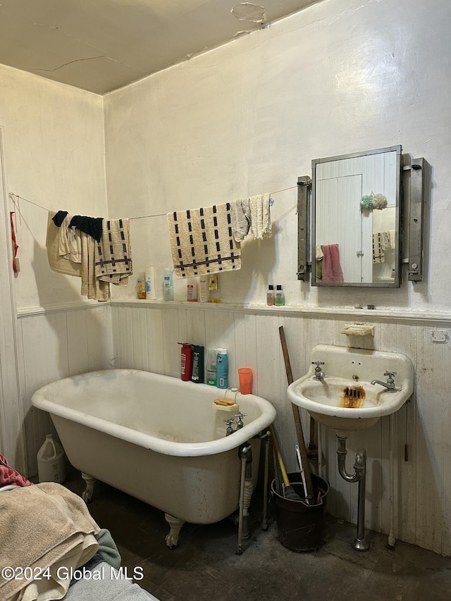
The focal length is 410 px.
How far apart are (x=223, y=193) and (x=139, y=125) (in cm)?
89

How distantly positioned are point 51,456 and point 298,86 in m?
2.55

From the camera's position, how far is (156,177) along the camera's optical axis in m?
2.75

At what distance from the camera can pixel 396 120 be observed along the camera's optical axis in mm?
1839

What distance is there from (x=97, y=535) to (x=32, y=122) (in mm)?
2452

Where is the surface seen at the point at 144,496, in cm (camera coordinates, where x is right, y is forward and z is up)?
(-39, 200, -96)

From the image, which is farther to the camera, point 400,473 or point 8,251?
point 8,251

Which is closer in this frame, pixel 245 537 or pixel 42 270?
pixel 245 537

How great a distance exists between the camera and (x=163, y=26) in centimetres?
215

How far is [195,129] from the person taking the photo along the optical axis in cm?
253

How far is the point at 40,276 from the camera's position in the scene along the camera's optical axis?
266cm

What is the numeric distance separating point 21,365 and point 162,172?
1528mm

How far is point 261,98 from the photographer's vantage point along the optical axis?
7.32 feet

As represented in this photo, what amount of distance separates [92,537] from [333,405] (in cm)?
122

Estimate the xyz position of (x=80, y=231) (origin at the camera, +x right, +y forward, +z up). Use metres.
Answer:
(-0.87, 2.46, 0.42)

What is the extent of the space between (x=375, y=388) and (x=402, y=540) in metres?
0.76

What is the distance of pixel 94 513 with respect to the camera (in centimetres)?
226

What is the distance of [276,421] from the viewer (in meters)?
2.29

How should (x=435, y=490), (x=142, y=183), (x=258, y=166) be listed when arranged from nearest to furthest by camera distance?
1. (x=435, y=490)
2. (x=258, y=166)
3. (x=142, y=183)

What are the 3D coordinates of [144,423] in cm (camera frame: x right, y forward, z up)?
(-53, 270, -81)

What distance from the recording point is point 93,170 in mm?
2975

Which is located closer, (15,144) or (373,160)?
(373,160)

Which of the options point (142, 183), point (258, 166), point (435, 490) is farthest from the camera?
point (142, 183)
